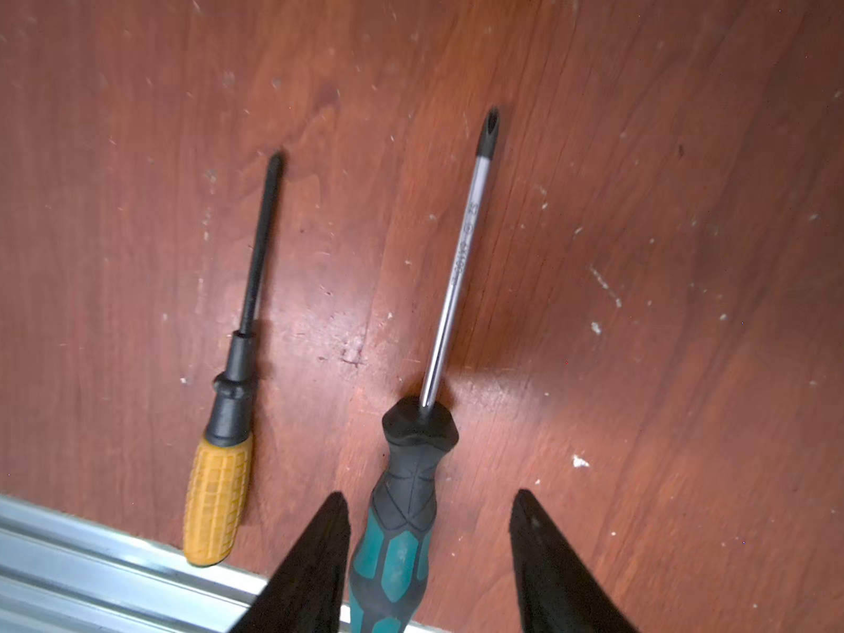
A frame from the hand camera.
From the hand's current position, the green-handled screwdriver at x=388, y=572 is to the left.
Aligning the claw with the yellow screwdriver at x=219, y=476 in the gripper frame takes 8.9cm left and 3.1cm down.
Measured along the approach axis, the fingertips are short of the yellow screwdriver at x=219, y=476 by 3.8cm.
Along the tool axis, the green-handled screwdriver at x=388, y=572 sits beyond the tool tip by 1.7cm.
